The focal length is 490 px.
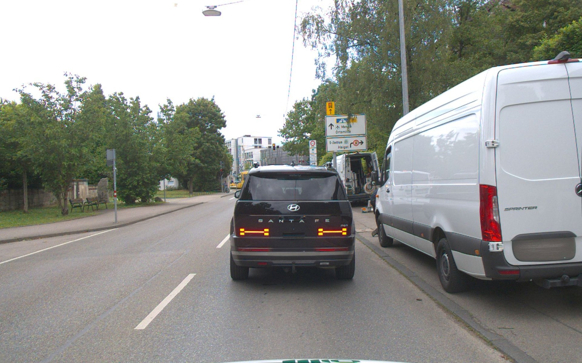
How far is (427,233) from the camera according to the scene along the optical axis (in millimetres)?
7340

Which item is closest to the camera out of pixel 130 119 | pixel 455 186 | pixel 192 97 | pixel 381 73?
pixel 455 186

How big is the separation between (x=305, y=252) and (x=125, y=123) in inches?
1097

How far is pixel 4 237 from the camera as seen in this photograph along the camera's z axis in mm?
15589

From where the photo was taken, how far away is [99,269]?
881 centimetres

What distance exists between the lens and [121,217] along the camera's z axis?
23412 mm

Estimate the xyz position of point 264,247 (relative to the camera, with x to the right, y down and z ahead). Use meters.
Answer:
(-0.43, 0.89, 6.66)

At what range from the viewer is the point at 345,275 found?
7.47m

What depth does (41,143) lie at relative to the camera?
2164cm

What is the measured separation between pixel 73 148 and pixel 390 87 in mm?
14640

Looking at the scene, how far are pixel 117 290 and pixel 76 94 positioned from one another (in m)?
18.1

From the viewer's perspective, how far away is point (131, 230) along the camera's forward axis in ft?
57.4

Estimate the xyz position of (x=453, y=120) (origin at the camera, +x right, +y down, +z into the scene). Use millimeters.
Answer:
(2011, -711, 6239)

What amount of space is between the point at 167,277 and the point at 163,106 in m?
30.5

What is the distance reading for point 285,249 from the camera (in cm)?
674

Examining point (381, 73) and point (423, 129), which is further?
point (381, 73)

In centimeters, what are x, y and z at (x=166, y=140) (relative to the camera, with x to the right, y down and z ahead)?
(-912, -256, 3453)

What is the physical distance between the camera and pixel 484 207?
523cm

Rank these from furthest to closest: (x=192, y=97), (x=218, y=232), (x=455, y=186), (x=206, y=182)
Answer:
(x=206, y=182), (x=192, y=97), (x=218, y=232), (x=455, y=186)

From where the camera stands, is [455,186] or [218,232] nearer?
[455,186]

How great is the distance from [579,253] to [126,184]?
31.8 metres

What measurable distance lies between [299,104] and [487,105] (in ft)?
193

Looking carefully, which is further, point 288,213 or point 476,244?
point 288,213
